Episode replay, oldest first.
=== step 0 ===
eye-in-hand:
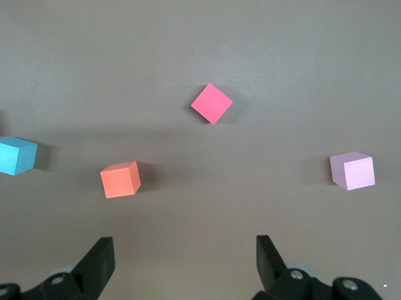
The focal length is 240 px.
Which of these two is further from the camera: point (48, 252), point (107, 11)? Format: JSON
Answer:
{"estimate": "point (48, 252)"}
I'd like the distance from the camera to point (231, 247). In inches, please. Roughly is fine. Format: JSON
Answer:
{"estimate_in": 24}
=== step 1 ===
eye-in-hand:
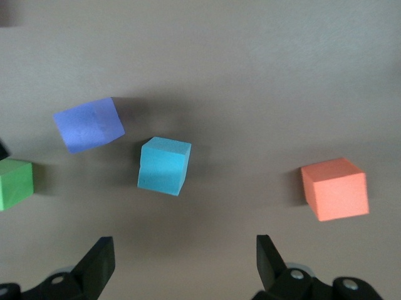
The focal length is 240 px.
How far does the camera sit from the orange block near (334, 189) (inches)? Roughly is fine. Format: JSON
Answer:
{"estimate_in": 12}
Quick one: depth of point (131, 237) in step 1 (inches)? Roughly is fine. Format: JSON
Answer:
{"estimate_in": 17}
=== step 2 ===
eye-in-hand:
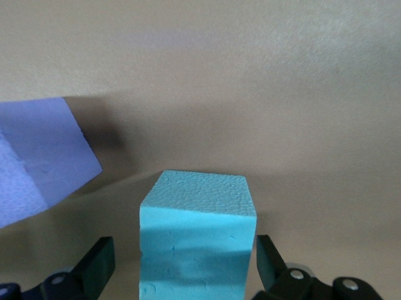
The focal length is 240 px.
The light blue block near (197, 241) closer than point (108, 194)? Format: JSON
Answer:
{"estimate": true}
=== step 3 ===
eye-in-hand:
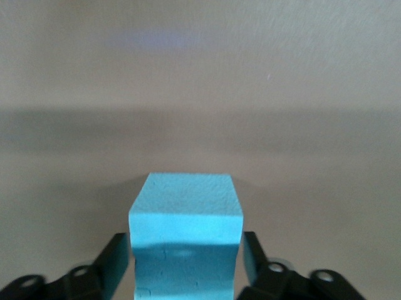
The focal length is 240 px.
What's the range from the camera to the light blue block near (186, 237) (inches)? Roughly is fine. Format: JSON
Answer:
{"estimate_in": 5}
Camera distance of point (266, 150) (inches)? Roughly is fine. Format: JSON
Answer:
{"estimate_in": 7}
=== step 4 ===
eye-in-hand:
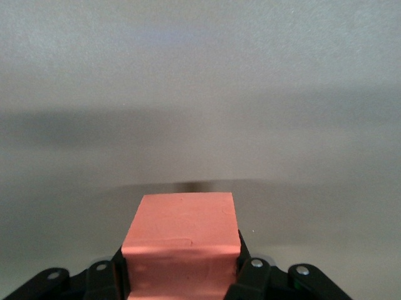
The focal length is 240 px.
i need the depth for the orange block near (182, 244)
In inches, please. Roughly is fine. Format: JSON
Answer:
{"estimate_in": 5}
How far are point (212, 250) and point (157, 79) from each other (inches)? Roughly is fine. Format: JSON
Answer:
{"estimate_in": 5}
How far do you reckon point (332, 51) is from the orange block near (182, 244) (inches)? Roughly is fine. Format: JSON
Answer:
{"estimate_in": 7}
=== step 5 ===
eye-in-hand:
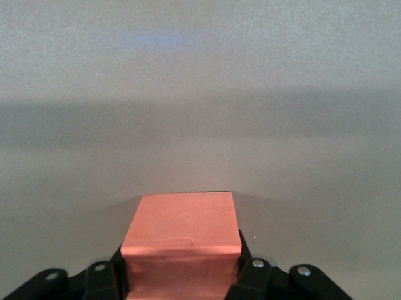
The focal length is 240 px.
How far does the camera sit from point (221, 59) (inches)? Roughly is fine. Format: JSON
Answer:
{"estimate_in": 6}
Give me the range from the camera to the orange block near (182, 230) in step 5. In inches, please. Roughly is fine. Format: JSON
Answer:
{"estimate_in": 5}
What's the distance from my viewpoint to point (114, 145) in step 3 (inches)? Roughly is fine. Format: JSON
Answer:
{"estimate_in": 7}
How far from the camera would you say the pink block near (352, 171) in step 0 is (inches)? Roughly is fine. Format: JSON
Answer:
{"estimate_in": 20}
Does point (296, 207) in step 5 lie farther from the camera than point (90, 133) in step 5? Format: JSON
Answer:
{"estimate": true}
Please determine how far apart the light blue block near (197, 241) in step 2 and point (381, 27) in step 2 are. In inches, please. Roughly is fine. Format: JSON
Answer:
{"estimate_in": 6}
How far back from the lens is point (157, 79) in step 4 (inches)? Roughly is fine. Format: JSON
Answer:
{"estimate_in": 7}
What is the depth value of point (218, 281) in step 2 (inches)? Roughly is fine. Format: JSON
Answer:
{"estimate_in": 5}
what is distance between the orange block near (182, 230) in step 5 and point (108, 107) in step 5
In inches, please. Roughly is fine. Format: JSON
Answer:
{"estimate_in": 3}
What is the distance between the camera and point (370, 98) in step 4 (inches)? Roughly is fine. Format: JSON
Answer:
{"estimate_in": 7}
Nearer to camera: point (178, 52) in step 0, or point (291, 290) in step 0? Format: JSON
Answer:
{"estimate": "point (291, 290) in step 0"}
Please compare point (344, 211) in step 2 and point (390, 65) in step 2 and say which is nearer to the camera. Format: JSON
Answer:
{"estimate": "point (390, 65) in step 2"}
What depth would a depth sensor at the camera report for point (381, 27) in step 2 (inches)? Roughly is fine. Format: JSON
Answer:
{"estimate_in": 6}
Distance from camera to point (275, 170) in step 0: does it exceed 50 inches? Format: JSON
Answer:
{"estimate": false}
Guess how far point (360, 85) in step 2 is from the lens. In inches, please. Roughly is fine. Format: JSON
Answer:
{"estimate_in": 6}
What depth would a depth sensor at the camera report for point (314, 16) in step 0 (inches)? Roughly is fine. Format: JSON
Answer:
{"estimate_in": 20}
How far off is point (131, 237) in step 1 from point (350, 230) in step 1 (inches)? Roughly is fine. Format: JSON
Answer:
{"estimate_in": 15}
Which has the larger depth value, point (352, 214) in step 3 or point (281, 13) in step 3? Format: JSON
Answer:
{"estimate": "point (352, 214) in step 3"}
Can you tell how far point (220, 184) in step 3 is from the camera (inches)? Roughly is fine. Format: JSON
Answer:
{"estimate_in": 6}
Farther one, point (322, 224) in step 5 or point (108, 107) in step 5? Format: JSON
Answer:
{"estimate": "point (322, 224) in step 5"}
